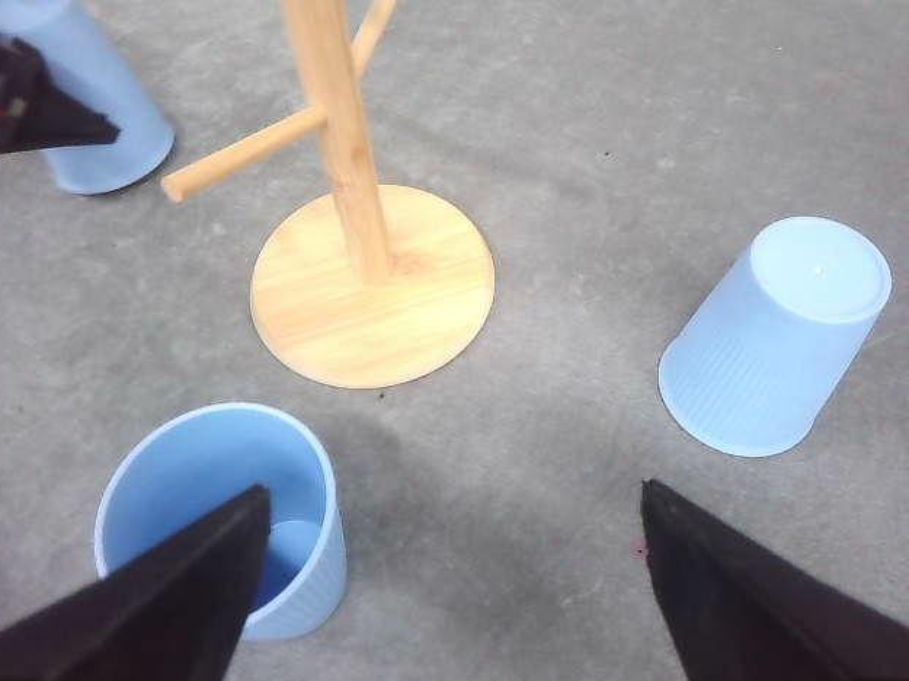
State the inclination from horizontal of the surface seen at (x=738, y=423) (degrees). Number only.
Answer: 83
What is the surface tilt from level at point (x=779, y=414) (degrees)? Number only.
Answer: 83
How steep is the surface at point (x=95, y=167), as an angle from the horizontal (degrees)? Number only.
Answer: 83
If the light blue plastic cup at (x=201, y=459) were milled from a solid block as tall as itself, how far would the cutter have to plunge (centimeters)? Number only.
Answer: 10.7
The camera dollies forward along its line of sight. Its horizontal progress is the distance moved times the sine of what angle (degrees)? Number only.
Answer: 32
